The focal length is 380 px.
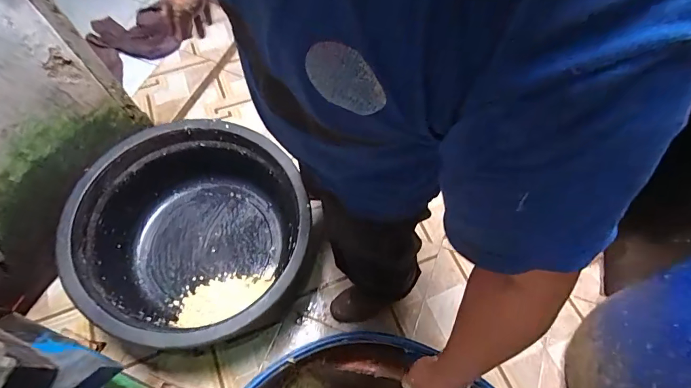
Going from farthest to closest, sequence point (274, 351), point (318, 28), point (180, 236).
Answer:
point (180, 236) > point (274, 351) > point (318, 28)

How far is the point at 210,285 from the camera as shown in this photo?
126.3 cm

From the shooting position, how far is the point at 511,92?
17.7 cm

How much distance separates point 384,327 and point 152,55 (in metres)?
1.475

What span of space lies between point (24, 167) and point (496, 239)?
125.3 cm

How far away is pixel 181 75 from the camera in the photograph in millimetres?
1597

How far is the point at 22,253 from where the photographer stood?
1076mm

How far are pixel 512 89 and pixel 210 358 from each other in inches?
48.37

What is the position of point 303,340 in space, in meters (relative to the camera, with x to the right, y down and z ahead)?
(-0.136, 0.470, 1.227)

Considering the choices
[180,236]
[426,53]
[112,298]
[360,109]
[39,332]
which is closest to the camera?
[426,53]

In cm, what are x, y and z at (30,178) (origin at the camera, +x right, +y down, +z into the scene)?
(-88.3, -4.5, 106.9)

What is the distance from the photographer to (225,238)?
134.4 centimetres

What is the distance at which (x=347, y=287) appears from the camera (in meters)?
1.307

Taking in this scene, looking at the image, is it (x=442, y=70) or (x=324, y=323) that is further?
(x=324, y=323)

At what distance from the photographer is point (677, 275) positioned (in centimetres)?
78.0

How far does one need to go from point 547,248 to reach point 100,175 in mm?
1250

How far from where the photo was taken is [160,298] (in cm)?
124.0

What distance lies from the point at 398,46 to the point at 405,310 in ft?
3.931

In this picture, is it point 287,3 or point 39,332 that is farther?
point 39,332

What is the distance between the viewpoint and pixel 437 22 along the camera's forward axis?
0.182 meters

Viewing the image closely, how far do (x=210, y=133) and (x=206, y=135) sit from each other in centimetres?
1.6

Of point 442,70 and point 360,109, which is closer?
point 442,70

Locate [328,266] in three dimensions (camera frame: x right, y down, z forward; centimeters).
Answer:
(-5.9, 24.7, 129.1)
